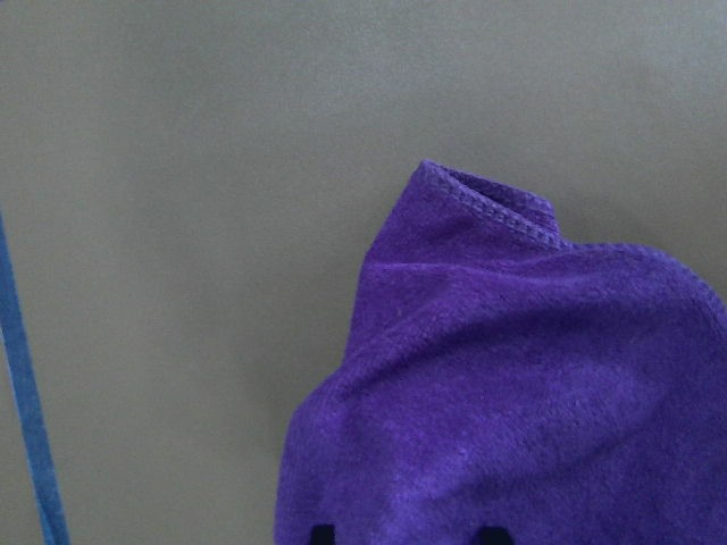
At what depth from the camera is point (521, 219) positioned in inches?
6.60

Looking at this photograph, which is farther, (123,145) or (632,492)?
(123,145)

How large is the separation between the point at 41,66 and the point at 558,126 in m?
0.195

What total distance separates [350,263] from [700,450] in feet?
0.408

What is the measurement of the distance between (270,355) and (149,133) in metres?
0.095

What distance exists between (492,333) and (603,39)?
0.376 feet

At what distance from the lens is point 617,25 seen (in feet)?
0.605

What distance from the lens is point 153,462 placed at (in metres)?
0.198

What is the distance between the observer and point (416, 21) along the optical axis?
0.190 metres

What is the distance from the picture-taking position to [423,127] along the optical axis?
190 mm

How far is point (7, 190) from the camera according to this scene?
202mm

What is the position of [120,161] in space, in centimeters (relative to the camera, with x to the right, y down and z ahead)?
(-9.2, -4.1, 19.8)

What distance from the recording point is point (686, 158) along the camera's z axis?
183 mm

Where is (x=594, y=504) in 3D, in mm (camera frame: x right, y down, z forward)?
(68, 69, 154)

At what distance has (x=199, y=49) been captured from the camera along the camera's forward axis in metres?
0.196

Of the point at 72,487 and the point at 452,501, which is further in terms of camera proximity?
the point at 72,487

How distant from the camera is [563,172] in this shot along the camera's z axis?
186 millimetres

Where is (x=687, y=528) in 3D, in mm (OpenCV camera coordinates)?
(97, 77, 156)

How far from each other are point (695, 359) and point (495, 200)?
7.6cm

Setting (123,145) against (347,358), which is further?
(123,145)

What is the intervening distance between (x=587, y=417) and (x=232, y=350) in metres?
0.122
